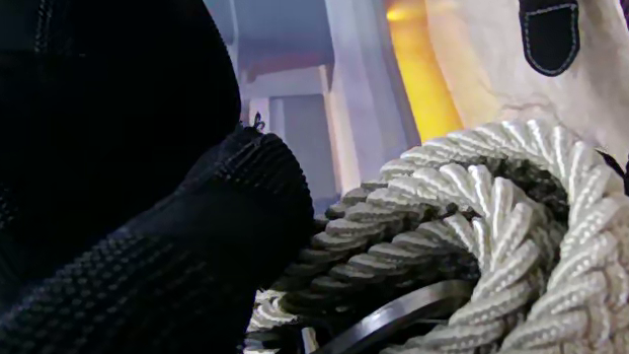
Prompt: Which has the lower depth value, the spot at pixel column 492, row 319 or the spot at pixel column 541, row 14?
A. the spot at pixel column 541, row 14
B. the spot at pixel column 492, row 319
Response: B

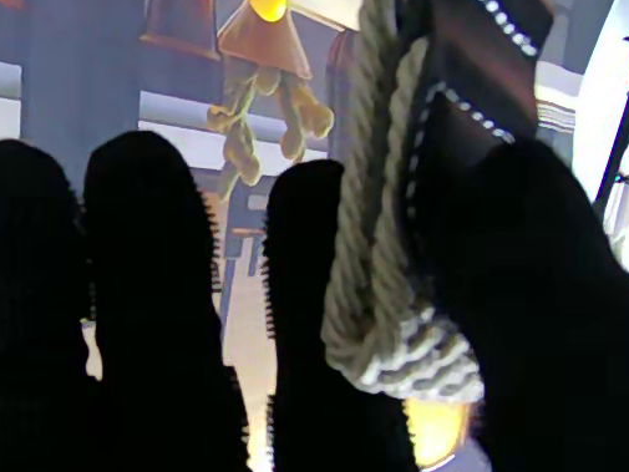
Prompt: Which has the lower depth value, the spot at pixel column 209, row 116 or the spot at pixel column 444, row 106?
A. the spot at pixel column 444, row 106
B. the spot at pixel column 209, row 116
Response: A

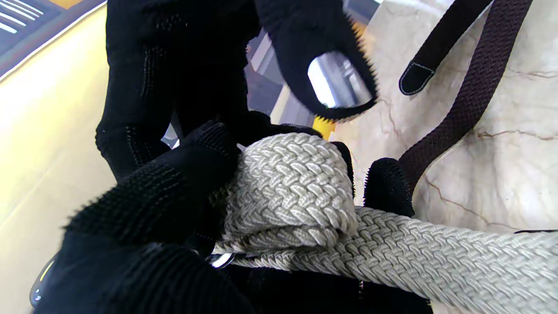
Prompt: Which has the lower depth value, the spot at pixel column 13, row 20 or the spot at pixel column 338, row 219?
A. the spot at pixel column 338, row 219
B. the spot at pixel column 13, row 20
Response: A

